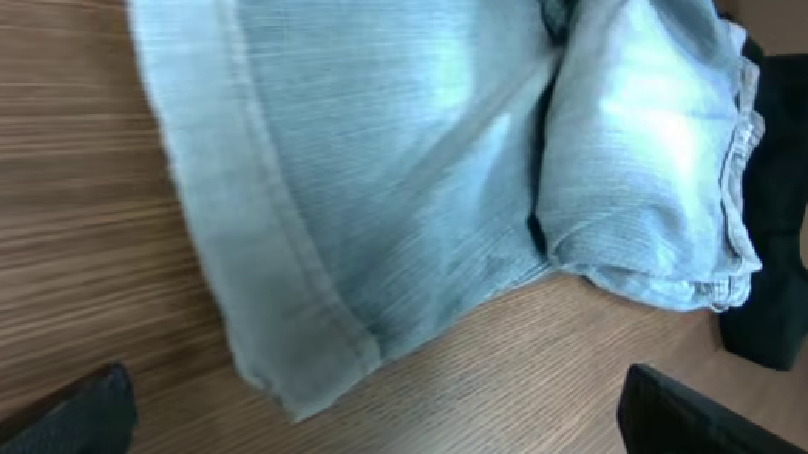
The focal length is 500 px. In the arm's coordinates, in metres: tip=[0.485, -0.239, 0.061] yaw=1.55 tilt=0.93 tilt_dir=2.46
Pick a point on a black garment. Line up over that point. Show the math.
Black garment: pixel (767, 328)
Spot straight below the gripper: (223, 366)
Gap right in the picture ~ 0.445 m
Gap up in the picture ~ 0.013 m
Picture right, in the arm's axes = (cos(yaw), sin(yaw)) = (cos(1.55), sin(1.55)) = (0.021, 1.000)
Picture up, in the arm's axes = (-sin(yaw), cos(yaw)) = (-1.000, 0.021)
Move = gap right * picture right + gap up * picture up = 0.445 * (0.021, 1.000) + 0.013 * (-1.000, 0.021) = (-0.004, 0.445) m
New position = tip + move = (0.485, -0.239) + (-0.004, 0.445) = (0.481, 0.206) m
Distance to move = sqrt((-0.004)**2 + 0.445**2) = 0.445 m
Lined up to begin with (within 0.02 m)? 0.445 >= 0.02, so no
